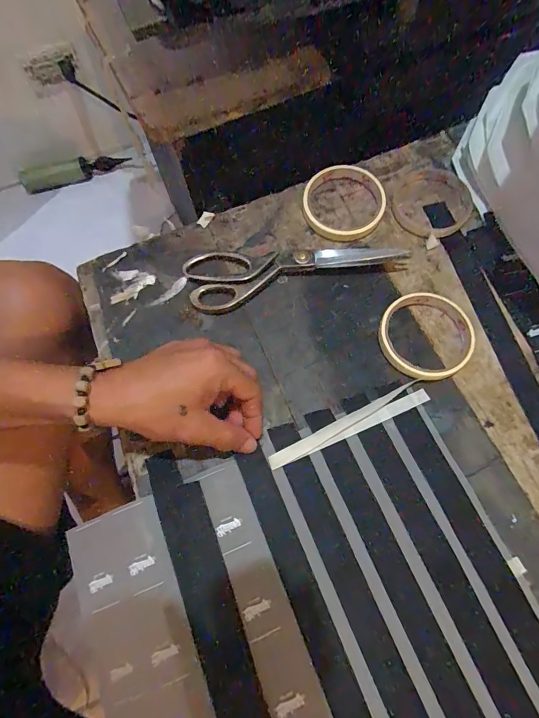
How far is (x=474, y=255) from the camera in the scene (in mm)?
390

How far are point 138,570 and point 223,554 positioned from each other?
2.64 inches

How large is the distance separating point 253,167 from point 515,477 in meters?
0.50

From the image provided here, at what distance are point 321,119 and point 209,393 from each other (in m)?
0.42

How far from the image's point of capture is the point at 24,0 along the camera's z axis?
0.69 meters

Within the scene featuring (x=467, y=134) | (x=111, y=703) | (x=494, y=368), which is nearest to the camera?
(x=111, y=703)

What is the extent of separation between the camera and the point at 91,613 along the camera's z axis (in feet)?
0.91

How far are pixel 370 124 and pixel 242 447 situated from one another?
1.527 feet

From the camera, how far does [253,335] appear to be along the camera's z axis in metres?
0.36

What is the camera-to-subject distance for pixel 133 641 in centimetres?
26.8

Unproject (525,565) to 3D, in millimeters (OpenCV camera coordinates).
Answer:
(203, 164, 287)

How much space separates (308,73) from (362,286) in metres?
0.26

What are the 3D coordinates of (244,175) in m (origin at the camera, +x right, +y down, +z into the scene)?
(-0.037, -0.269, 0.547)

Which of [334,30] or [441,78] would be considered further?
[441,78]

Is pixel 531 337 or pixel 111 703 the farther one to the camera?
pixel 531 337

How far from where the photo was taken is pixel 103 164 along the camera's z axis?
96.8cm

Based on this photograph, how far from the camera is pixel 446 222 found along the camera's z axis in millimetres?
403

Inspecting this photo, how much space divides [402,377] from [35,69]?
3.273 ft

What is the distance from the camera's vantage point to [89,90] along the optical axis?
826mm

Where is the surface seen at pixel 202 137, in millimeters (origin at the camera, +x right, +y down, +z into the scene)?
(-85, -277, 467)

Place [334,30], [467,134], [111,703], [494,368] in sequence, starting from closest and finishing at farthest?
1. [111,703]
2. [494,368]
3. [334,30]
4. [467,134]

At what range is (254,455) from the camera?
1.041 ft

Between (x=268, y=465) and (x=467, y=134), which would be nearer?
(x=268, y=465)
